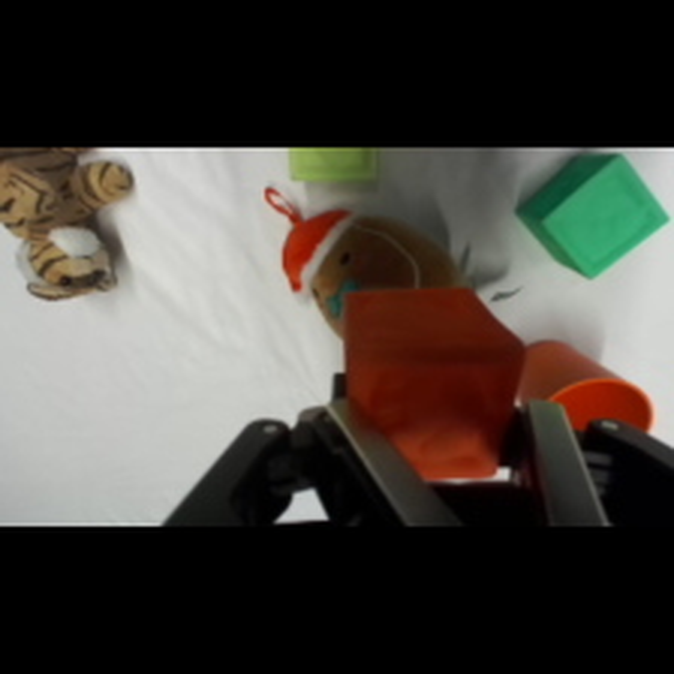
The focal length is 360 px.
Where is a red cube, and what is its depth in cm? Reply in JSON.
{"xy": [428, 377], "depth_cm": 11.2}
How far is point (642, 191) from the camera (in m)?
0.223
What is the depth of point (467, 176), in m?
0.273
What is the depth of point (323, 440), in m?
0.102
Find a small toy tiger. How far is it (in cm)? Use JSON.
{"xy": [58, 218], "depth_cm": 27.1}
